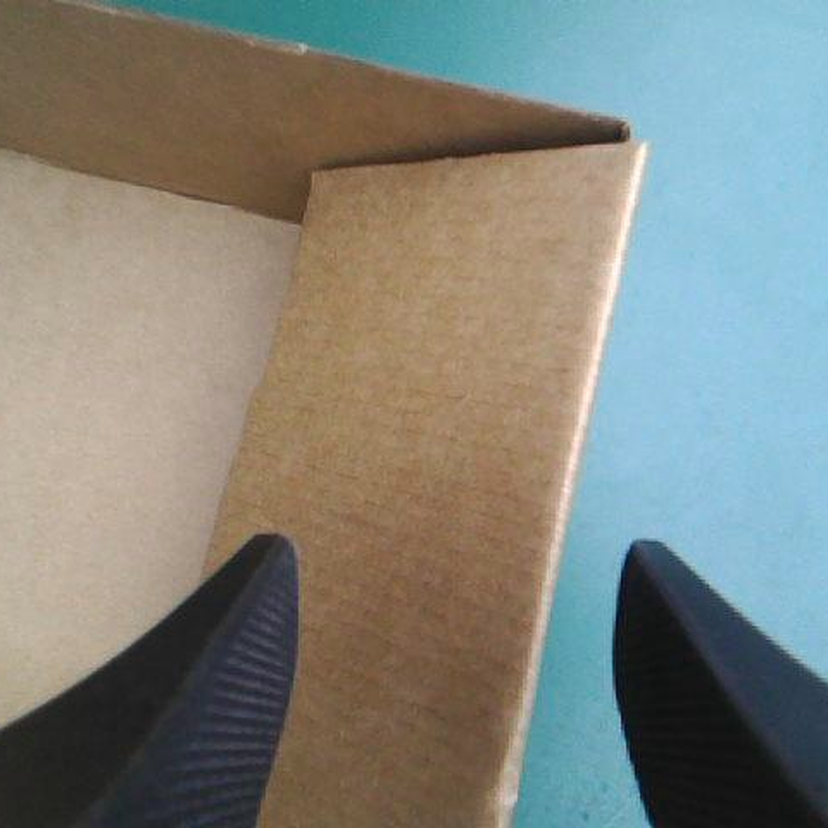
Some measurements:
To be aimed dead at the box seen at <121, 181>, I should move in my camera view up.
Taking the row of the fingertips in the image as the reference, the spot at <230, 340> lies above it.
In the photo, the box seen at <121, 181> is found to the left of the gripper.
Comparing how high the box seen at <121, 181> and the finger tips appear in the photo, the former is higher.
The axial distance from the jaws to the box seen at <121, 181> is 170 mm.
